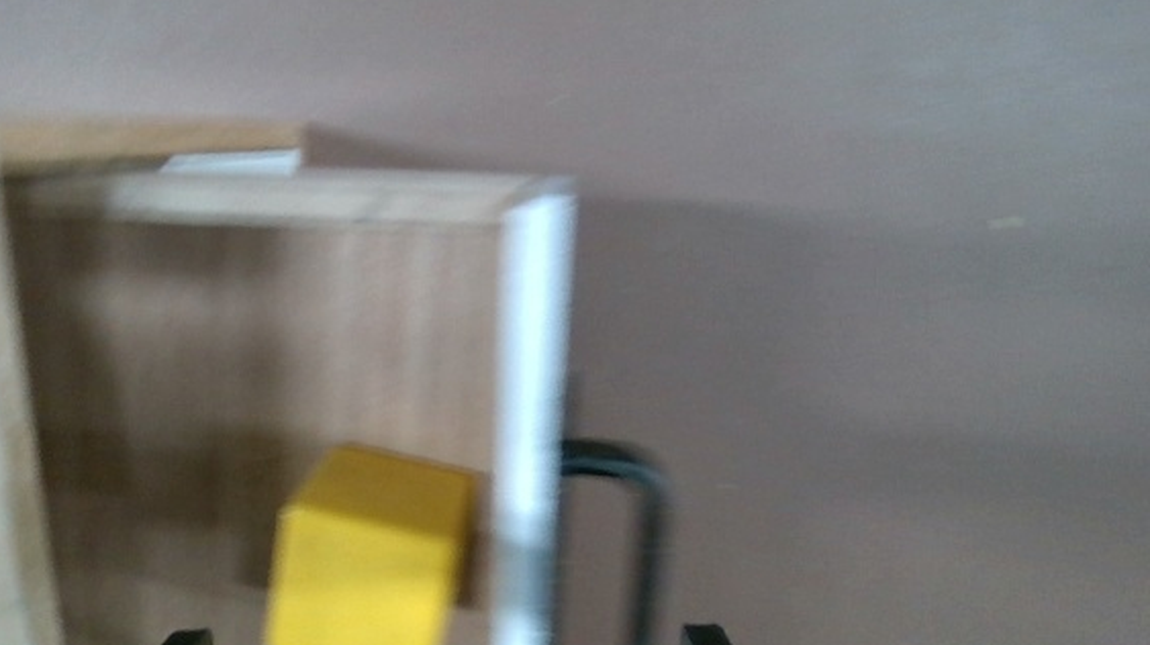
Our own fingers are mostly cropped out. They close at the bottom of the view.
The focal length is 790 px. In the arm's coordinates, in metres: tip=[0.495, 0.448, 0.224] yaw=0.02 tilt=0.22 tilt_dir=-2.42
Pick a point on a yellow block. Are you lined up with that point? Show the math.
Yellow block: at (376, 523)
Going straight down, the gripper lands at: (500, 501)
Error right in the image ≈ -0.028 m
Error up in the image ≈ 0.005 m (measured parallel to the ground, though from here the point appears below the landing spot)
Image right, in the arm's axes = (cos(yaw), sin(yaw)) = (cos(0.02), sin(0.02)) = (1.000, 0.020)
Image up, in the arm's axes = (-sin(yaw), cos(yaw)) = (-0.020, 1.000)
Move = error right × image right + error up × image up = -0.028 × (1.000, 0.020) + 0.005 × (-0.020, 1.000) = (-0.028, 0.004) m
New position = tip + move = (0.495, 0.448) + (-0.028, 0.004) = (0.467, 0.452) m
Distance to move = √((-0.028)² + 0.004²) = 0.028 m
Lined up (within 0.02 m)? 0.028 ≥ 0.02, so no
